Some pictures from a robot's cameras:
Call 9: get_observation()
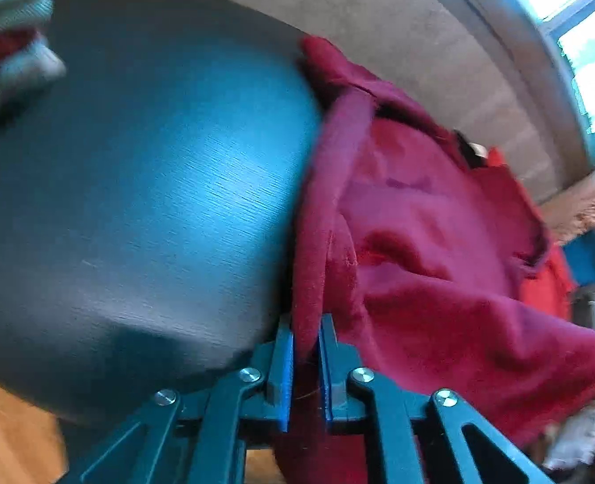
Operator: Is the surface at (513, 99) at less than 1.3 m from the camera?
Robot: Yes
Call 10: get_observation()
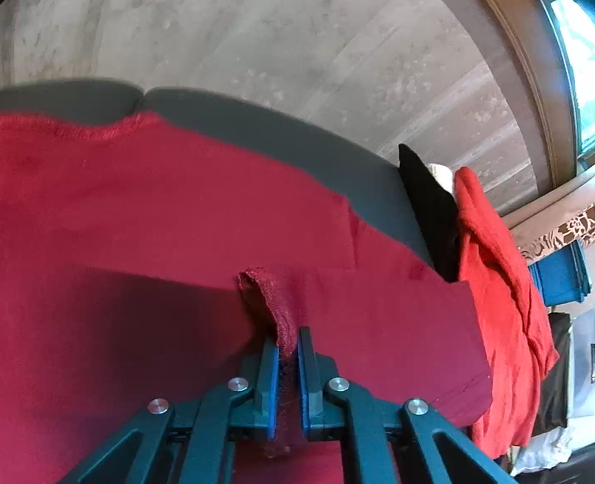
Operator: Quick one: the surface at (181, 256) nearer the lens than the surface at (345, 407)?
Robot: No
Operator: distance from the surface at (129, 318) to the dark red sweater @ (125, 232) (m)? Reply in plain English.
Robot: Around 0.048 m.
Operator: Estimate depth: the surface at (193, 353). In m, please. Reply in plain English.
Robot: Roughly 0.106 m from the viewpoint.
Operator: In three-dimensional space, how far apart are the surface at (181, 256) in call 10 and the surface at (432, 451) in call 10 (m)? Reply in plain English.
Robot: Best guess: 0.138 m.
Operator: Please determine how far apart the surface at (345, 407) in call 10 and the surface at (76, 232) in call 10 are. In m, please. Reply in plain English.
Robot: ~0.150 m
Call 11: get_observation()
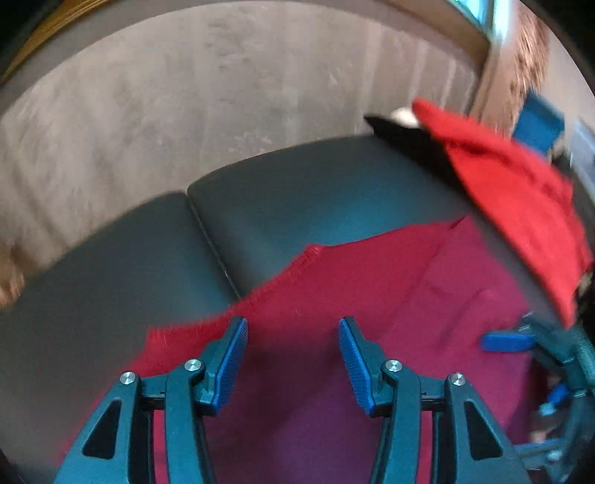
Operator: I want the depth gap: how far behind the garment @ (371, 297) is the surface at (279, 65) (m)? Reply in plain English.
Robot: Estimated 0.116 m.
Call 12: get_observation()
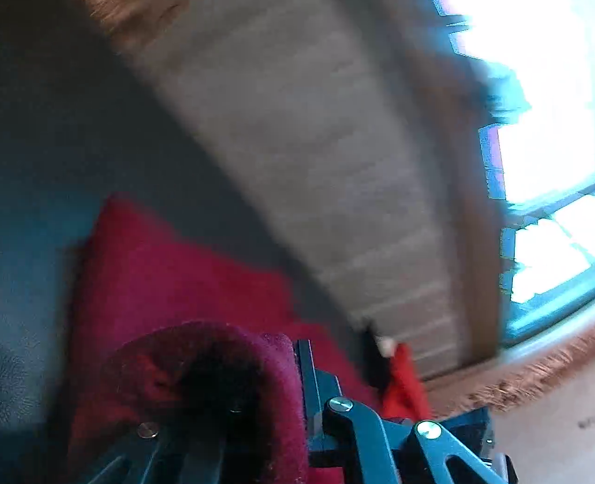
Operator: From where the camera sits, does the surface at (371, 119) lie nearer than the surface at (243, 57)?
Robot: No
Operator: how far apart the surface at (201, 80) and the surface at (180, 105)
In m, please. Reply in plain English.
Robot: Looks like 0.055 m.
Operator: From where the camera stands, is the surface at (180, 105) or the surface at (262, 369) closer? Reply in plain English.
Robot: That's the surface at (262, 369).
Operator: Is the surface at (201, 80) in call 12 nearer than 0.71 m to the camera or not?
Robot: Yes
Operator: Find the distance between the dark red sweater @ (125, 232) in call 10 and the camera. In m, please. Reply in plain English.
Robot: It's 0.118 m away.
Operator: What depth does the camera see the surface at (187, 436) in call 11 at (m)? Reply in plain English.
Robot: Roughly 0.042 m.
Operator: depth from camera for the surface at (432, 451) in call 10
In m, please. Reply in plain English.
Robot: About 0.043 m from the camera.
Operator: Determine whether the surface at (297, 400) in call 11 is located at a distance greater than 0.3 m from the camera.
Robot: No
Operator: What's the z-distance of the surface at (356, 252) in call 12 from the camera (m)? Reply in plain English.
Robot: Approximately 0.619 m.
